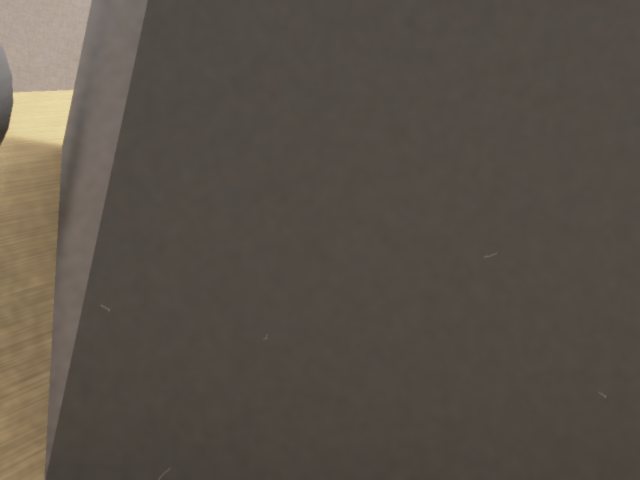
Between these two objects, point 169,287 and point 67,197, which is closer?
point 169,287

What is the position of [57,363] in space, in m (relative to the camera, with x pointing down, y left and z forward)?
(0.025, 0.053, 0.250)

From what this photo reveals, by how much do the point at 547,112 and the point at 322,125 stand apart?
40mm

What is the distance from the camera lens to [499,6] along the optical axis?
0.211 metres

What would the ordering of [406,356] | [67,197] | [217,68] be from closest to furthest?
[217,68] → [406,356] → [67,197]

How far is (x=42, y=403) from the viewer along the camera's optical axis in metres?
0.253

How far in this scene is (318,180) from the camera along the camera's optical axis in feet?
0.700

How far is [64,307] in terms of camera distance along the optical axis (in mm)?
264

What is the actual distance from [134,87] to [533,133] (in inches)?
2.75

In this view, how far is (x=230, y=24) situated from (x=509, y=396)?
0.284 feet

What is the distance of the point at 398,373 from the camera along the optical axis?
226 mm

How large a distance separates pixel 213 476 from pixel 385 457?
0.105ft

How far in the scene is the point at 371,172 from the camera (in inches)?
8.45

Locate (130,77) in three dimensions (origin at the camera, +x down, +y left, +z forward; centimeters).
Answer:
(-2.7, 3.1, 20.4)

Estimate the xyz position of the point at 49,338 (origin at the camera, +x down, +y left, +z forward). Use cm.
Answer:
(2.3, 6.3, 29.0)

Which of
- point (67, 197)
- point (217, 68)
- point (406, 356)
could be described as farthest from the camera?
point (67, 197)

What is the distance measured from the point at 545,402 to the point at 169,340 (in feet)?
0.236

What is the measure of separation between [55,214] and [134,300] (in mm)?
192

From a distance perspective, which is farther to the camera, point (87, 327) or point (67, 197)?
point (67, 197)

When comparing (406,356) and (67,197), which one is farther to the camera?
(67,197)

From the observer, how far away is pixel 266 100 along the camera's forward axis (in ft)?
0.682

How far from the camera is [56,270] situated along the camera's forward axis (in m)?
0.335

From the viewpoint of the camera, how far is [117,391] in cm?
21.7
